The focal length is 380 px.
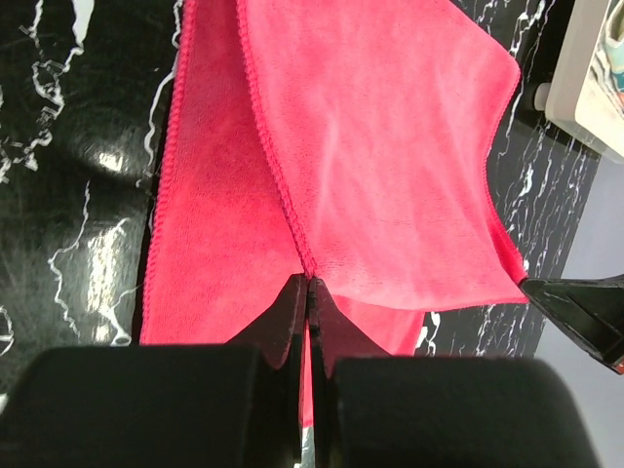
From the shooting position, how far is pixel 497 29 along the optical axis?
351 mm

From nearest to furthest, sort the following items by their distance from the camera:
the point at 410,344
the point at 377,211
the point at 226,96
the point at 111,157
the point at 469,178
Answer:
the point at 111,157
the point at 226,96
the point at 377,211
the point at 469,178
the point at 410,344

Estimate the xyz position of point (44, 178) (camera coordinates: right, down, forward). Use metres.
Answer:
(-0.121, -0.027, 0.170)

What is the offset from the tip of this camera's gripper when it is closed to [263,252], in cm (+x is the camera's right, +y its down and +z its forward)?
(-3.1, -1.0, 10.3)

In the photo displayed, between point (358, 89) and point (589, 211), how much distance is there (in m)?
0.632

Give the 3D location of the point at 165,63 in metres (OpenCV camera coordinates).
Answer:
(-0.074, -0.086, 0.187)

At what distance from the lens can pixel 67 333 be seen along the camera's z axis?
7.63 inches

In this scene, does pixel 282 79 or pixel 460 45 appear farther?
pixel 460 45

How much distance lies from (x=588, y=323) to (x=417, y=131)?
216 mm

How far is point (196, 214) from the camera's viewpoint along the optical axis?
0.722ft

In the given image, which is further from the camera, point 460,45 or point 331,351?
point 460,45

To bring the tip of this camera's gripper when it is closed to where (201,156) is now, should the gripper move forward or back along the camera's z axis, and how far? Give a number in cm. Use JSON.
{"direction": "forward", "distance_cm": 6.2}

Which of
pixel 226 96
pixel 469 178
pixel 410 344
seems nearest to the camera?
pixel 226 96

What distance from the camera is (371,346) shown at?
0.272 ft

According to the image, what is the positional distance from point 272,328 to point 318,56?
18.7 cm

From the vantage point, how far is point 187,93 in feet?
0.644

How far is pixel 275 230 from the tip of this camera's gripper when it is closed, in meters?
0.107

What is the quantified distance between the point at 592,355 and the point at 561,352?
51.5cm

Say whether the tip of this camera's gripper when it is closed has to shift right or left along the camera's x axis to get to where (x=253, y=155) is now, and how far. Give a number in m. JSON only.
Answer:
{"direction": "left", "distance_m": 0.033}

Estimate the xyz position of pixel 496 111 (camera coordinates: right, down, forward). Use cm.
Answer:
(16.7, -11.5, 34.3)

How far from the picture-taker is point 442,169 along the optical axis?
300mm

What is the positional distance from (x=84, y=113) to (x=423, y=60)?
22.6cm

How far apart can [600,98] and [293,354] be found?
1.858 ft

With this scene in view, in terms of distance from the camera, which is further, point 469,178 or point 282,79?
point 469,178

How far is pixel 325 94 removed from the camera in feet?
0.745

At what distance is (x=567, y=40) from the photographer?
0.397m

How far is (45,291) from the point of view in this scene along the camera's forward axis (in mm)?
182
